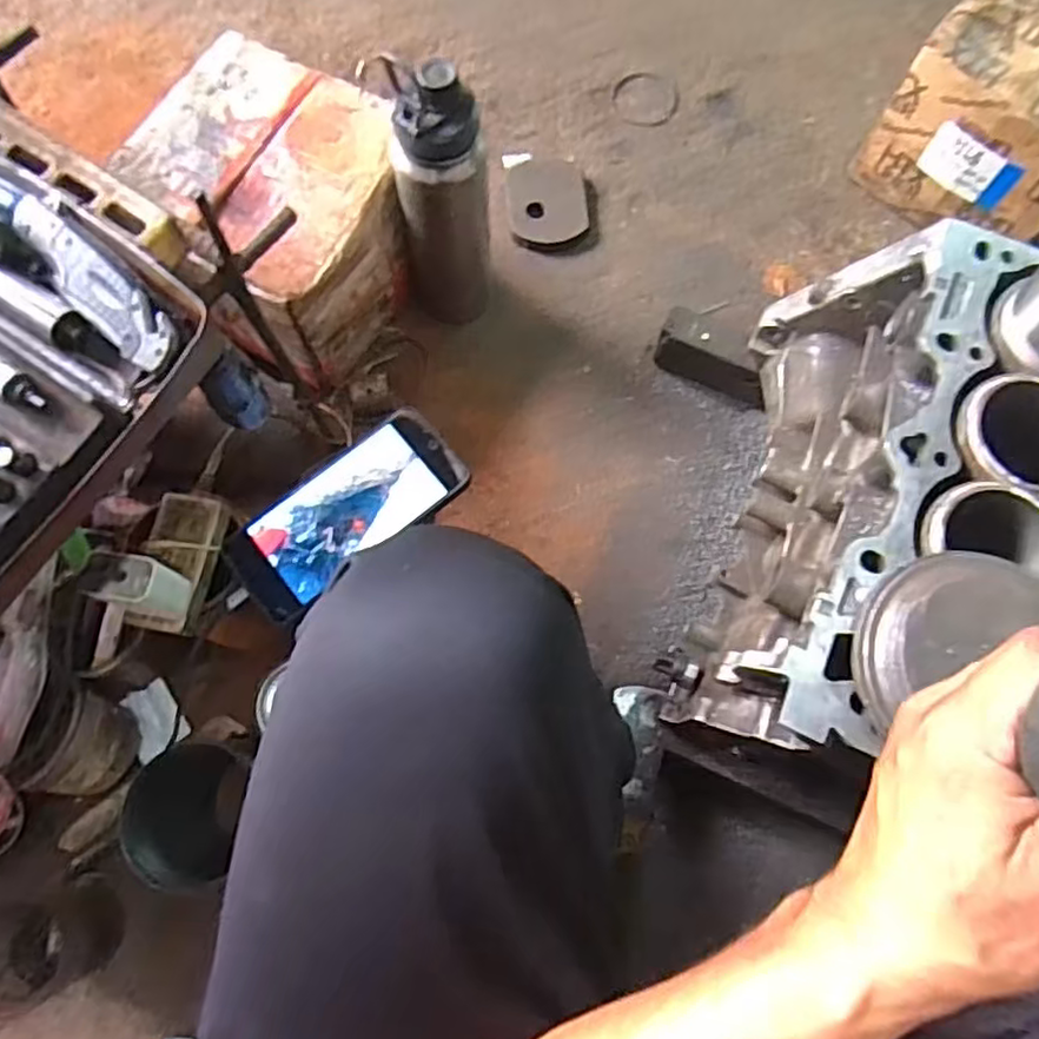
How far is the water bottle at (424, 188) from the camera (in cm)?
69.3
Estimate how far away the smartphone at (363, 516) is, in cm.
53.9
